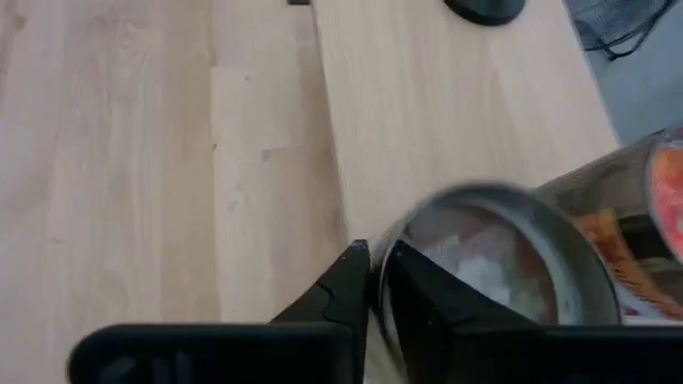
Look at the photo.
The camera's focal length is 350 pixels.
Need depth of the surface at <440, 131> from the camera. -> 0.215 metres
Check if the surface at <467, 18> is closer to camera than the round tin at pixel <491, 256>. (Y/N) -> N
I'd like the distance from the camera to the surface at <308, 95>. -> 0.375 metres
